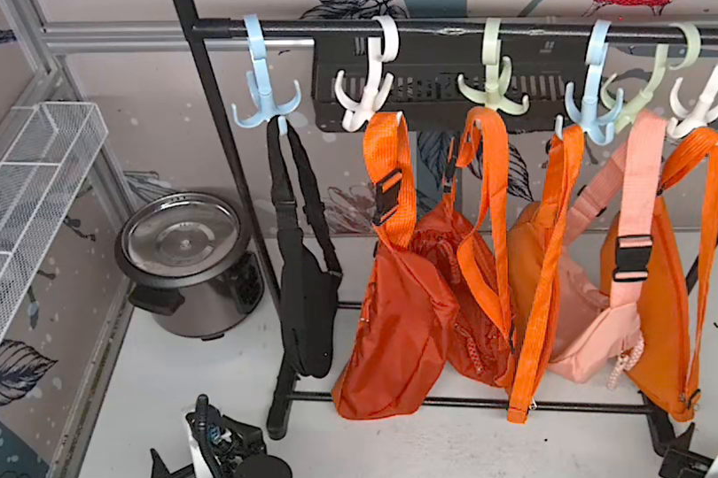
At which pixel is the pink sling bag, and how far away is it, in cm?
(600, 340), 85.9 cm
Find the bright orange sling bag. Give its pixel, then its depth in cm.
(667, 357), 89.9 cm
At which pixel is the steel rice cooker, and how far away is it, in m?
(193, 245), 1.022 m
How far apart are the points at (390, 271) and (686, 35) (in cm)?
41.5
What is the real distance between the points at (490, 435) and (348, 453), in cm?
21.3
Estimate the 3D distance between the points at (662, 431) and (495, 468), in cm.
25.1
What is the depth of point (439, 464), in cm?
94.1
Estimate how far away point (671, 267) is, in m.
0.881
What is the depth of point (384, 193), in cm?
72.8
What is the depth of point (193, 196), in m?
1.043
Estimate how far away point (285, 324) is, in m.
0.843
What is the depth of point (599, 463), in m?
0.943
